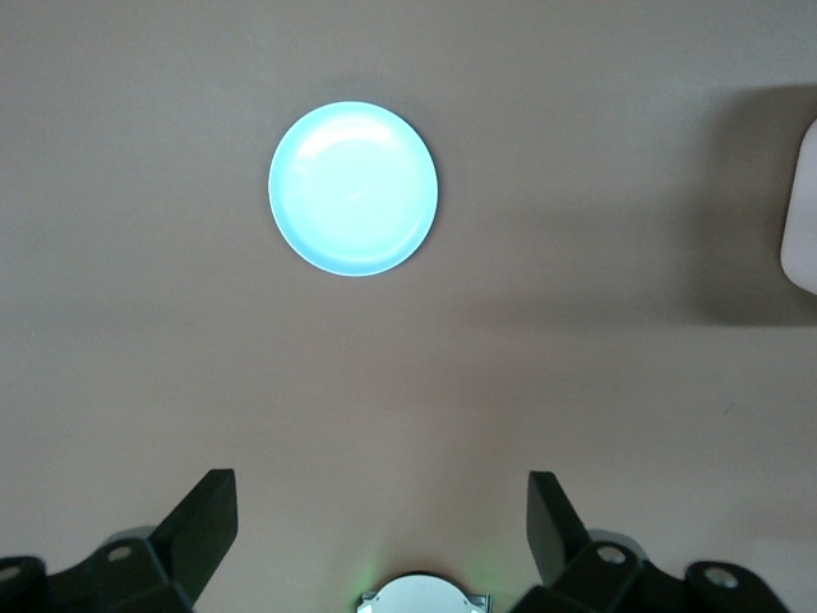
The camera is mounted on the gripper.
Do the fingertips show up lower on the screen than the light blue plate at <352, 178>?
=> Yes
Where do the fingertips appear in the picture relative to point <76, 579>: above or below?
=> Above
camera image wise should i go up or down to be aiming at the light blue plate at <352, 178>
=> Up
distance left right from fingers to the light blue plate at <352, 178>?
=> Left 5.6cm
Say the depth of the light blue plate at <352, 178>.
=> Approximately 54.4cm
